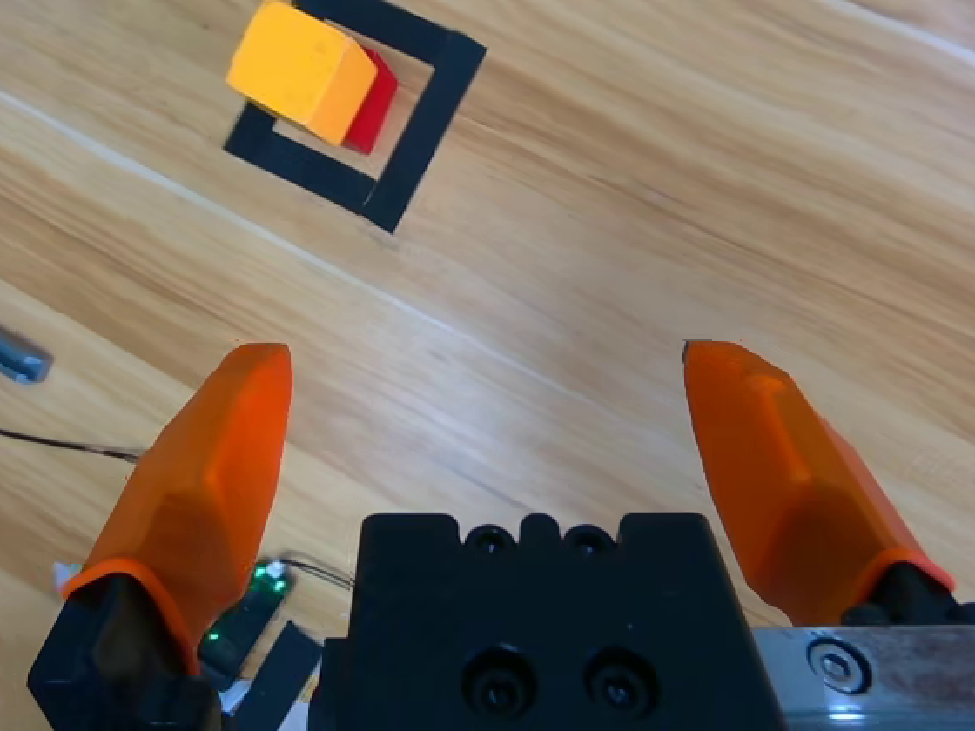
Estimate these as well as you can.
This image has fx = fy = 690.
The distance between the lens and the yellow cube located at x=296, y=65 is 264 mm.
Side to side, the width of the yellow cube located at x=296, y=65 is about 53 mm.
